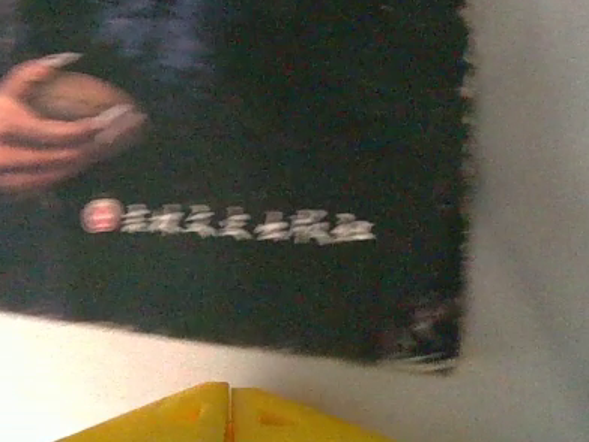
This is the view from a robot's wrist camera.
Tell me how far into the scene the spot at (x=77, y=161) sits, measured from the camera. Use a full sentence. Looking through the camera, the spot at (x=77, y=161) is about 9.3 cm away.
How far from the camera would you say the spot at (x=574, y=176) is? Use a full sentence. From where the picture was taken, the spot at (x=574, y=176) is about 9.6 cm away.
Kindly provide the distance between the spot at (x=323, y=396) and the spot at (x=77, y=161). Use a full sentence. A straight line from the spot at (x=323, y=396) to the spot at (x=77, y=161) would be 5.7 cm long.
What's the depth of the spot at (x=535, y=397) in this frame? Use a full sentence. From the lens, the spot at (x=535, y=397) is about 9.7 cm away.
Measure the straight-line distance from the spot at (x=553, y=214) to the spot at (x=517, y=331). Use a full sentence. The Euclidean distance from the spot at (x=553, y=214) to the spot at (x=517, y=331) measures 1.9 cm.
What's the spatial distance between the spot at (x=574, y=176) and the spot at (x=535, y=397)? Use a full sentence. The spot at (x=535, y=397) lies at a distance from the spot at (x=574, y=176) of about 3.5 cm.
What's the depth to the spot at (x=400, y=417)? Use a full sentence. The depth of the spot at (x=400, y=417) is 10.1 cm.
